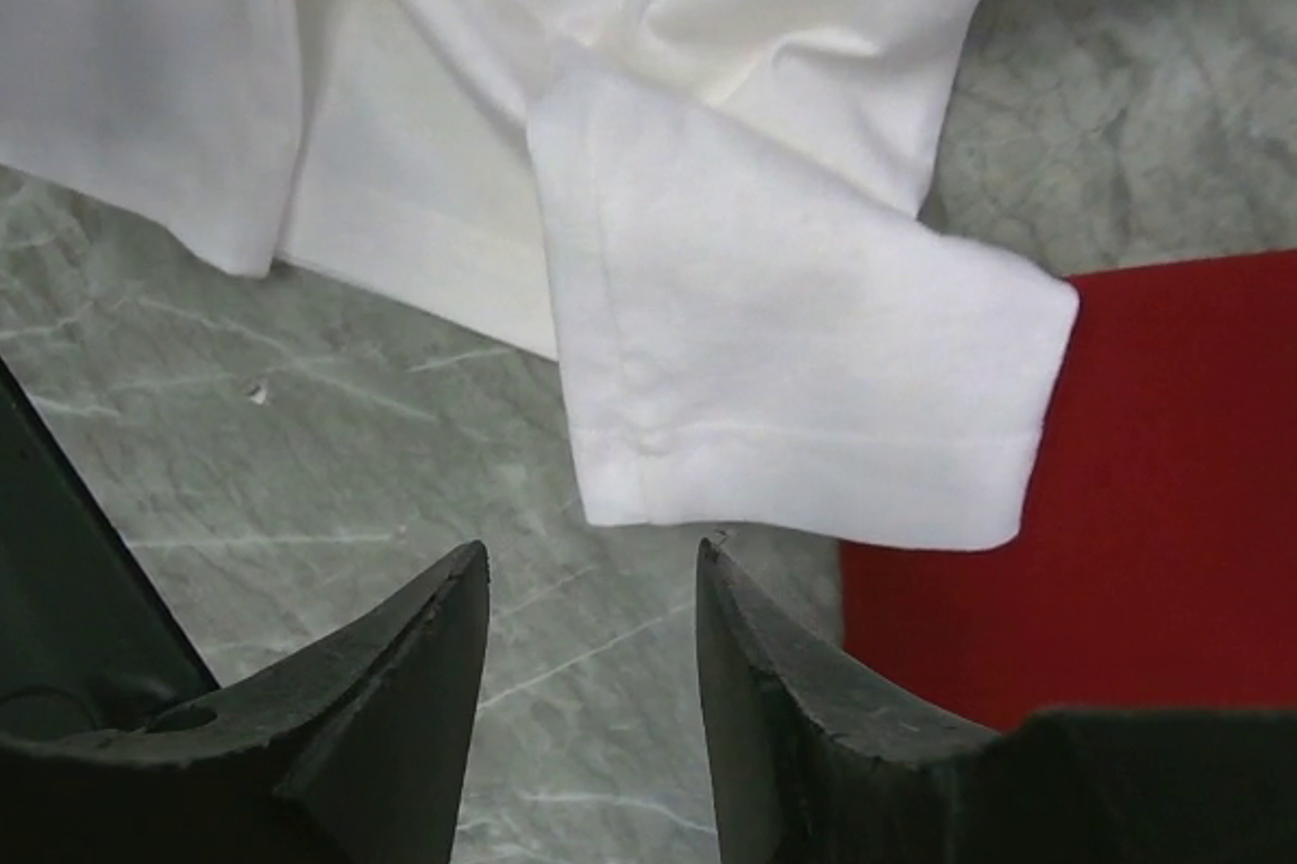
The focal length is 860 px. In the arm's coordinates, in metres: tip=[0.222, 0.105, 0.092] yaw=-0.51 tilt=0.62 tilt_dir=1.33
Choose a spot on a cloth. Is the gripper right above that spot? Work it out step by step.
Cloth: pixel (1139, 590)
Going straight down, the gripper lands at: (636, 483)
Gap right in the image ≈ 0.114 m
Gap up in the image ≈ -0.023 m
Image right, in the arm's axes = (cos(yaw), sin(yaw)) = (cos(-0.51), sin(-0.51)) = (0.873, -0.488)
Image up, in the arm's axes = (-sin(yaw), cos(yaw)) = (0.488, 0.873)
Move = gap right × image right + gap up × image up = 0.114 × (0.873, -0.488) + (-0.023) × (0.488, 0.873) = (0.088, -0.076) m
Goal = tip + move = (0.222, 0.105) + (0.088, -0.076) = (0.310, 0.029) m
Distance to move = √(0.088² + (-0.076)²) = 0.116 m
Lined up (within 0.02 m)? 0.116 ≥ 0.02, so no
